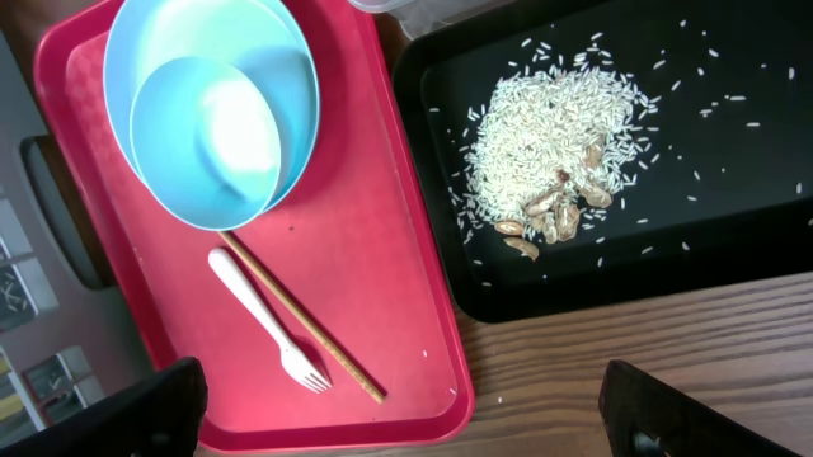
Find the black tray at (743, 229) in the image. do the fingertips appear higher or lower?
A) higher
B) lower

B

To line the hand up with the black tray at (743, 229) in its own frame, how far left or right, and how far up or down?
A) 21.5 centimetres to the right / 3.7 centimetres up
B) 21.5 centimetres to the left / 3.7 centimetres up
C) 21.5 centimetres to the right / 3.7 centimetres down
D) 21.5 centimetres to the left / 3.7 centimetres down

C

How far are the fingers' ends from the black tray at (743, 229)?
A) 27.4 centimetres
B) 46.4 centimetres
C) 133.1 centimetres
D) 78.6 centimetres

A

